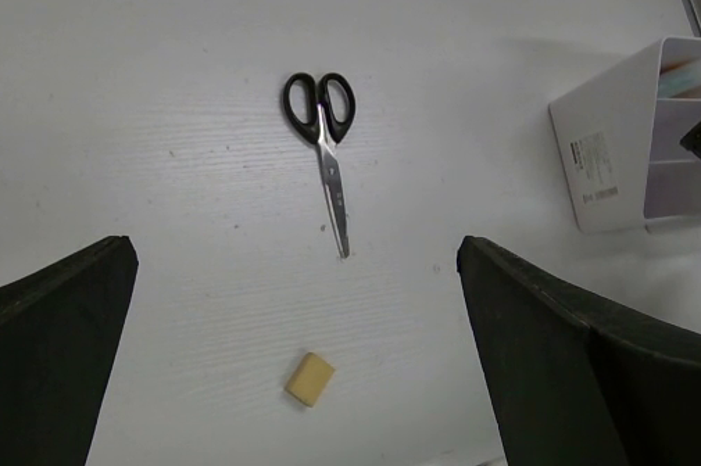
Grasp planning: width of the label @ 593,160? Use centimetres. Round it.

4 centimetres.

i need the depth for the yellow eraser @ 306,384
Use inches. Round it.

15 inches.

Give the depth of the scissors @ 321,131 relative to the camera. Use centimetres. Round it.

46 centimetres.

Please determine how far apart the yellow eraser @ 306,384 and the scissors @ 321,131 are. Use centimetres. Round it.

20 centimetres.

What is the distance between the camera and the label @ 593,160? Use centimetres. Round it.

52 centimetres.

